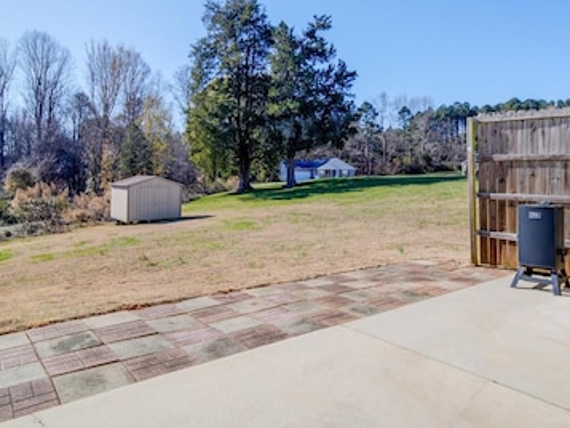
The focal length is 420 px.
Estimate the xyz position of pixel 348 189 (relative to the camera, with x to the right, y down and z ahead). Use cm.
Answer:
(402, -162, 2597)

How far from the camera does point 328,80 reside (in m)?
28.5

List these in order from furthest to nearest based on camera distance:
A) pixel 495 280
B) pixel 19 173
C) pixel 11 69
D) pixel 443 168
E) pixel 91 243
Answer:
pixel 443 168 > pixel 11 69 > pixel 19 173 > pixel 91 243 > pixel 495 280

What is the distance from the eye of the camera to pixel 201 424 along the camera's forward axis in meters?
2.53

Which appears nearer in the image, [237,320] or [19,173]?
[237,320]

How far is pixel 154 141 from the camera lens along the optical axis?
30717 millimetres

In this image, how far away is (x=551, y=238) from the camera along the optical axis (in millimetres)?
4553

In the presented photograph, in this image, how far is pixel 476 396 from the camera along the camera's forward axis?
264 cm

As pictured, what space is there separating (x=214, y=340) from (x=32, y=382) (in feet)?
4.15

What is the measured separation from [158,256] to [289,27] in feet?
75.3

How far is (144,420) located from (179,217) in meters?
17.0

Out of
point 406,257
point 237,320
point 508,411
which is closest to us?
point 508,411

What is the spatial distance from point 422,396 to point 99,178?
3007cm

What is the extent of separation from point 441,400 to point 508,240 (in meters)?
3.76

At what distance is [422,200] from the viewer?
17561 mm

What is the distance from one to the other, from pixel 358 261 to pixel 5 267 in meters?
7.42

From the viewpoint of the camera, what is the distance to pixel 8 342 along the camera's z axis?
3966 mm

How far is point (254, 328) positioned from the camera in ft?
13.2

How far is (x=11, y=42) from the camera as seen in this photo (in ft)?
106

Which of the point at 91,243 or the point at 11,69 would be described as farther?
the point at 11,69

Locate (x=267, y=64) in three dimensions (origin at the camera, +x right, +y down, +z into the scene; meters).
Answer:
(-1.14, -10.31, 28.33)

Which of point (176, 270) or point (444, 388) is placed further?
point (176, 270)

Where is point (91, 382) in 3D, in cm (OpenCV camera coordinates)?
(-128, 111, 312)
